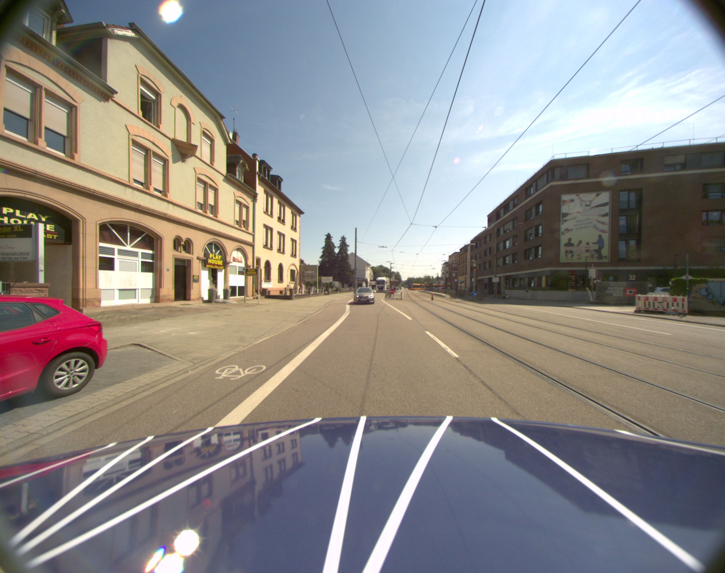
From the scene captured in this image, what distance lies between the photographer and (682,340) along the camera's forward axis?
8060 millimetres

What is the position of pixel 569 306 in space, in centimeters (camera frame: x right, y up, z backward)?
(1765, -150, -2185)

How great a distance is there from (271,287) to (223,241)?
8.31m

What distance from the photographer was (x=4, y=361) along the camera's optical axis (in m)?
2.97

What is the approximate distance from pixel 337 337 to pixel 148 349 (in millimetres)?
4987

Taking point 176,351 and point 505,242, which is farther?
point 505,242

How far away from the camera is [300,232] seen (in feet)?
112

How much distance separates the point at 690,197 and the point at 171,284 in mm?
49843

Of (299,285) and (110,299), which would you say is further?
(299,285)

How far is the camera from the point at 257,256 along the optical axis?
23.0 meters

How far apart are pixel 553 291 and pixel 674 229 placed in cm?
1413

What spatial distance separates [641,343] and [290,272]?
29970mm

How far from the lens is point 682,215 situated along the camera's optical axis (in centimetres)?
2829

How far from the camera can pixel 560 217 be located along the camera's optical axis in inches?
1227

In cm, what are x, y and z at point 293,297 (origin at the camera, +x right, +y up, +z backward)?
(-659, -77, -2372)

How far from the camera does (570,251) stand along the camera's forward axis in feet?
102

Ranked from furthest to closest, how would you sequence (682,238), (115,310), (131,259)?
(682,238) → (131,259) → (115,310)

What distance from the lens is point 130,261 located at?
1196 centimetres

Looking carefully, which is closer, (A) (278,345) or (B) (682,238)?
(A) (278,345)

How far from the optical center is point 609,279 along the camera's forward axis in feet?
93.3

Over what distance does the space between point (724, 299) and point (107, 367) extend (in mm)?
27156

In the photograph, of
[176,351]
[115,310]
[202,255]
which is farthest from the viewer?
[202,255]

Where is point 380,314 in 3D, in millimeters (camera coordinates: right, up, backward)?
(972, -1451, -14992)
